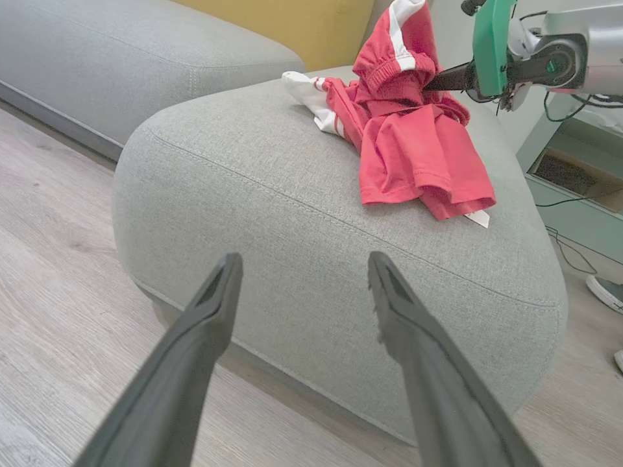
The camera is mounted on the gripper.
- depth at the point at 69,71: 70 cm.
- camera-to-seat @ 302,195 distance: 33 cm.
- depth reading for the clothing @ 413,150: 31 cm.
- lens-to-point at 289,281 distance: 34 cm.
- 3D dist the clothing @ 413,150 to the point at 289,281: 18 cm.
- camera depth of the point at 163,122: 38 cm.
